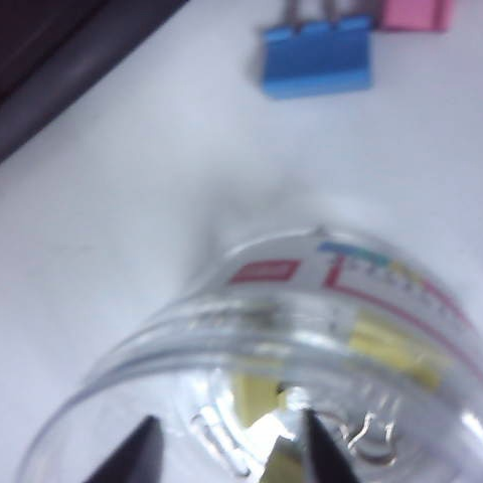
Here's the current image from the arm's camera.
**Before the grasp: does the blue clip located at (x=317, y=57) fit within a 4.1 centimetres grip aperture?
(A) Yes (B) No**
A

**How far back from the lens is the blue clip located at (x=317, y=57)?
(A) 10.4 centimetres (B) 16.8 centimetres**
A

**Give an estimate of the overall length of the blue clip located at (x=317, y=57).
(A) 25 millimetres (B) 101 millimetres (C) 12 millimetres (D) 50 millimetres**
A

